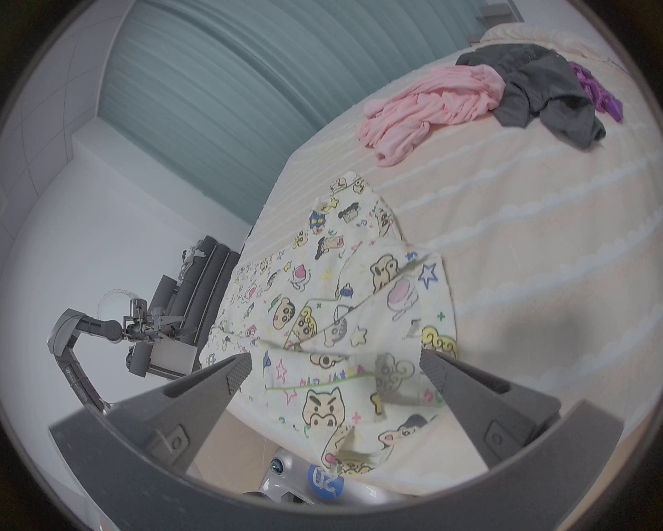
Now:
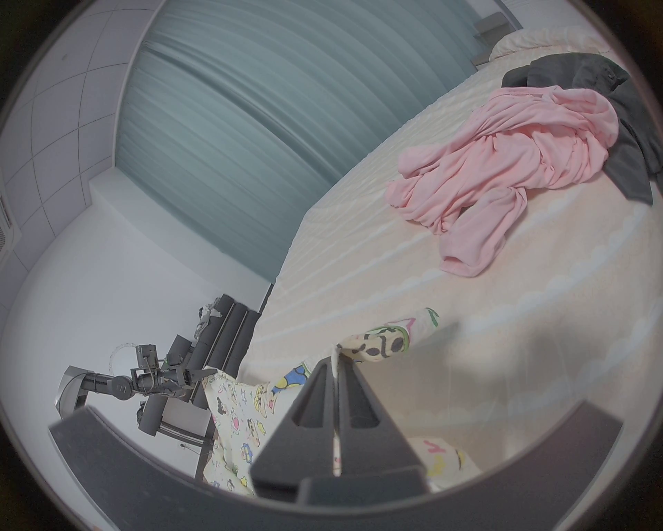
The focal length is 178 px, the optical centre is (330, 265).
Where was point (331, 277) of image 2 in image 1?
[312, 186]
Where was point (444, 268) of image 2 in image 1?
[378, 164]
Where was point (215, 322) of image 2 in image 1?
[199, 261]
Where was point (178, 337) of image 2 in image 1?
[164, 277]
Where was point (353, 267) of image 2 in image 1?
[328, 177]
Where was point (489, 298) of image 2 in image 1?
[397, 172]
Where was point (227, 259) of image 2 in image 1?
[209, 202]
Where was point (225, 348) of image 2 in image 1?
[208, 287]
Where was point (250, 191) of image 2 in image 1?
[237, 133]
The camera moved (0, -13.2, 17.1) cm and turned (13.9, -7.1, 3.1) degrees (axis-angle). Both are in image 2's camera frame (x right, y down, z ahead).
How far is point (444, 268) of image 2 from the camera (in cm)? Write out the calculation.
Same point in image 1: (378, 164)
Lens distortion: too large to triangulate
Depth ≈ 18.4 cm
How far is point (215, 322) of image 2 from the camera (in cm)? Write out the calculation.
Same point in image 1: (199, 261)
Lens distortion: too large to triangulate
Depth ≈ 160.7 cm
